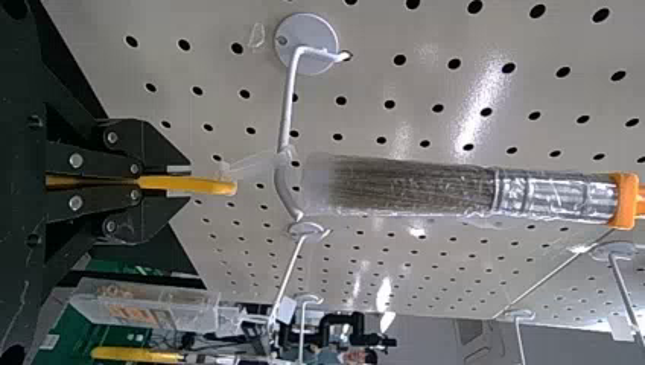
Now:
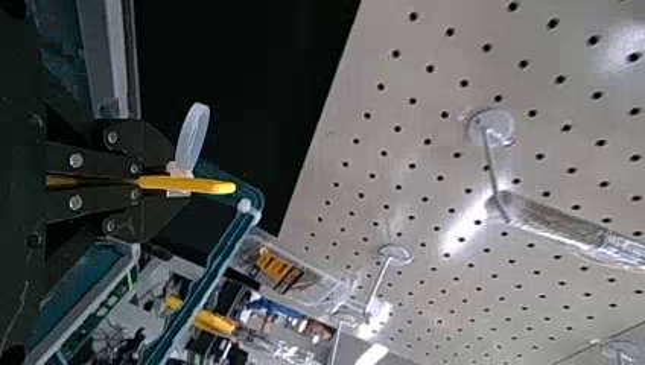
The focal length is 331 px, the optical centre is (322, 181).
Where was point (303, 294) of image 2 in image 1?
[195, 325]
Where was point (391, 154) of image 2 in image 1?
[216, 125]
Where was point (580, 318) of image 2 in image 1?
[554, 232]
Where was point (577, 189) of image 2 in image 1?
[475, 87]
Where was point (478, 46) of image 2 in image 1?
out of view
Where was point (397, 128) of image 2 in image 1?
[200, 89]
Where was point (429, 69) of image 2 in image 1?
out of view
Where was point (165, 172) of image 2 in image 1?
on the gripper
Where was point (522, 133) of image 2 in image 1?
[355, 34]
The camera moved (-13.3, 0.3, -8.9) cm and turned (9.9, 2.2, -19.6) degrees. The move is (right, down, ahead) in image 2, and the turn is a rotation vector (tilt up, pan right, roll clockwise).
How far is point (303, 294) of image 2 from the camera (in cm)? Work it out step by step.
Same point in image 1: (195, 325)
Lens distortion: small
Corrected for the turn = (195, 325) rotated by (-9.9, -2.2, 19.6) degrees = (113, 341)
Parallax in x = 113 - 303 = -190 px
Pixels from centre = 113 - 322 = -209 px
Depth = (focal length · move right - pixels from centre · move ahead) / parallax = (331 · (-13.3) - (-209) · (-8.9)) / (-190) = (-4402.3 - 1860.1) / (-190) = -6262.4 / (-190) = 33.0 cm
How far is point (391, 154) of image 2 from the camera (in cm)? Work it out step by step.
Same point in image 1: (216, 125)
Lens distortion: small
Corrected for the turn = (216, 125) rotated by (-9.9, -2.2, 19.6) degrees = (220, 147)
Parallax in x = 220 - 391 = -171 px
Pixels from centre = 220 - 322 = -102 px
Depth = (focal length · move right - pixels from centre · move ahead) / parallax = (331 · (-13.3) - (-102) · (-8.9)) / (-171) = (-4402.3 - 907.8) / (-171) = -5310.1 / (-171) = 31.1 cm
